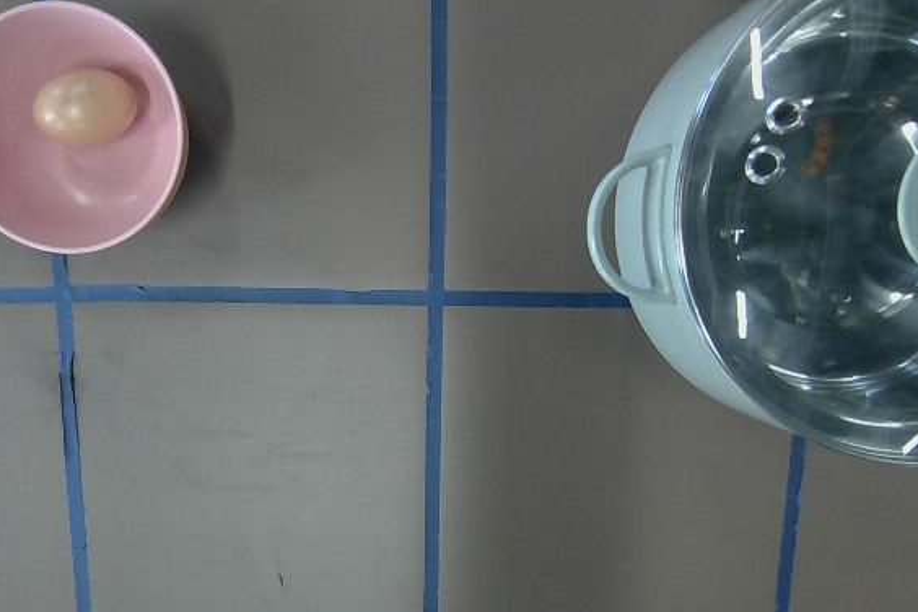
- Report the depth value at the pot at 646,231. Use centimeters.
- Estimated at 36.2 centimeters.
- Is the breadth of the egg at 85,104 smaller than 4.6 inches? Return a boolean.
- true
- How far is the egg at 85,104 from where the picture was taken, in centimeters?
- The egg at 85,104 sits about 43.6 centimeters away.
